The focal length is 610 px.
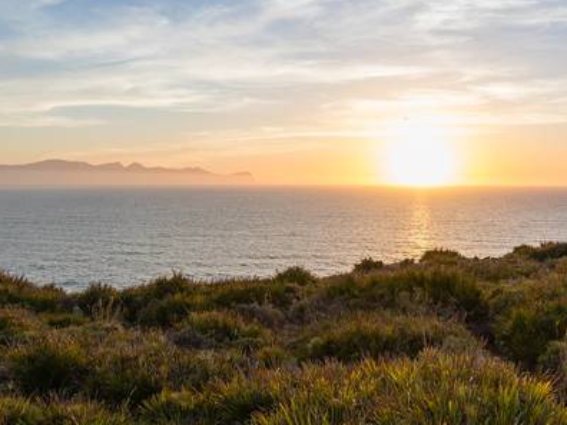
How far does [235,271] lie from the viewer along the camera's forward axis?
4788 centimetres

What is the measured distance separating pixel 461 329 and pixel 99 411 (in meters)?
6.39

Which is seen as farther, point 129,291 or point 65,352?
point 129,291

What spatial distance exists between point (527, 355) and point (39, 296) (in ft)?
37.2

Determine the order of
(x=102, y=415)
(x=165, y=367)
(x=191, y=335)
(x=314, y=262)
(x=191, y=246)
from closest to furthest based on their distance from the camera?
(x=102, y=415), (x=165, y=367), (x=191, y=335), (x=314, y=262), (x=191, y=246)

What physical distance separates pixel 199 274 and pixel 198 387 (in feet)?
125

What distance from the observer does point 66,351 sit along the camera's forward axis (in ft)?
29.2

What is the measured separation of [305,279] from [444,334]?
7711 millimetres

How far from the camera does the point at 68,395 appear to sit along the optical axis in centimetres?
813

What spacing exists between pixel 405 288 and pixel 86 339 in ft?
23.1

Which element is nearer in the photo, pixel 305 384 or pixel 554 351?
pixel 305 384

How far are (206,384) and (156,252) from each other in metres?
54.6

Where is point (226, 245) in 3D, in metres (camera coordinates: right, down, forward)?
(-5.97, 3.67, 69.28)

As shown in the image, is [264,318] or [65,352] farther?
[264,318]

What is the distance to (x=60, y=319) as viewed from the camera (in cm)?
1340

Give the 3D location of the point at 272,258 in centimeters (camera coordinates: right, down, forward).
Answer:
(-77, 436, 5878)

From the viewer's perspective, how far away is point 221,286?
15.6 metres

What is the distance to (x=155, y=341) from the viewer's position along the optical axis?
10457mm

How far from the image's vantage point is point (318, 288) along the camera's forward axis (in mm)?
15454

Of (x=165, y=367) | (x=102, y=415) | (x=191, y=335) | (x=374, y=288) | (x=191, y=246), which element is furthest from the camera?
(x=191, y=246)

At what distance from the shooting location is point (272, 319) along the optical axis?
1332 cm

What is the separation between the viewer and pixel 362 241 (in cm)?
7532

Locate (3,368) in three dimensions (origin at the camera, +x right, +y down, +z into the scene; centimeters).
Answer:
(-369, 208, 873)
